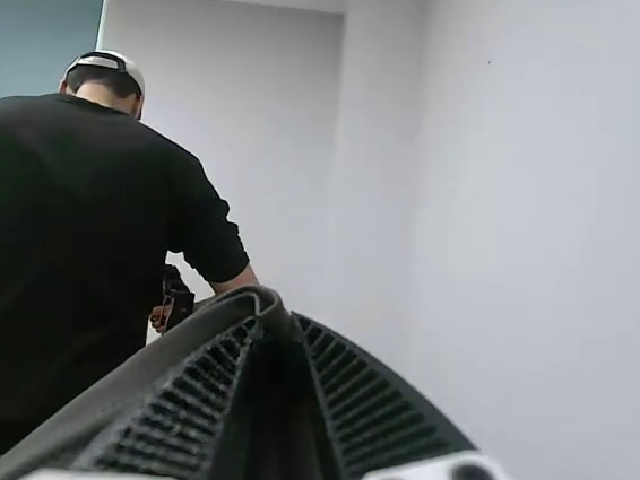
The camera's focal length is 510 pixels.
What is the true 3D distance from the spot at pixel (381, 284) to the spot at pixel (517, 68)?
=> 22.3 inches.
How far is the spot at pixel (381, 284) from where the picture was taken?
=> 45.3 inches.
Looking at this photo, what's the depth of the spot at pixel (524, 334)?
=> 26.5 inches.
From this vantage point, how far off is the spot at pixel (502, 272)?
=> 28.9 inches.
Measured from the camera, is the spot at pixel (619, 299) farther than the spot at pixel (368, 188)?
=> Nope.
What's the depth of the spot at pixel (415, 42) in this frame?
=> 45.6 inches.
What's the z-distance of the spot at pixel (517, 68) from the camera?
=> 28.3 inches.
